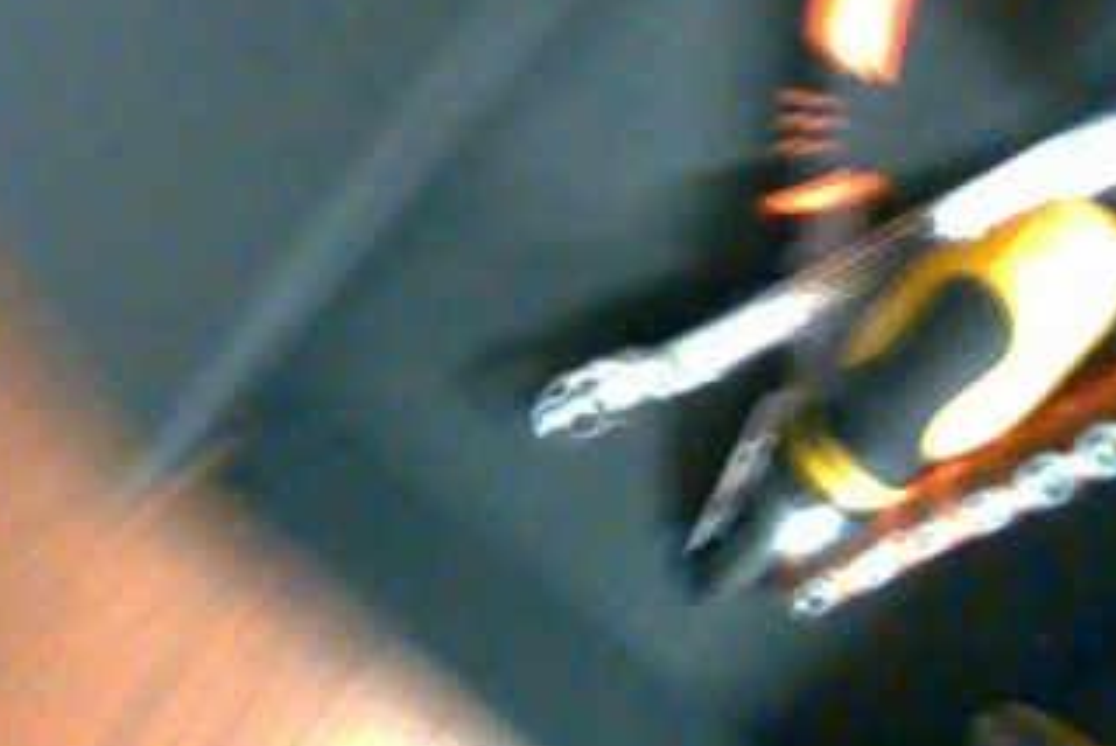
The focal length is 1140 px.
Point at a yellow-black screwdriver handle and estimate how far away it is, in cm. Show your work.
Pixel: (998, 313)
Endpoints: (818, 492), (1100, 209)
Size in pixels = sqrt((1100 - 818)^2 + (492 - 209)^2) = 400 px
Real size ≈ 7.5 cm
Distance from the camera = focal length * real size / size in pixels = 1140 * 7.5 / 400 = 21.4 cm
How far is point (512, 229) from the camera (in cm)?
25.5
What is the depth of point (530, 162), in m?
0.25
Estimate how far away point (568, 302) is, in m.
0.26
